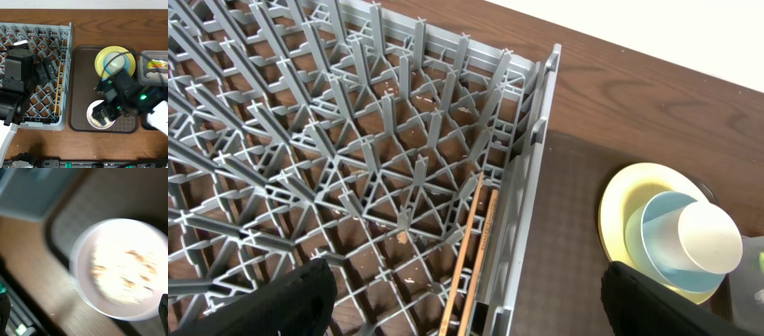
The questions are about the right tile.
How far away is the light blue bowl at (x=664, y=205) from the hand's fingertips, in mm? approx 366 millimeters
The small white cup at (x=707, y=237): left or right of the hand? Should be right.
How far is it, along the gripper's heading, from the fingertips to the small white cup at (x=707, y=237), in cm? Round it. 18 centimeters forward.
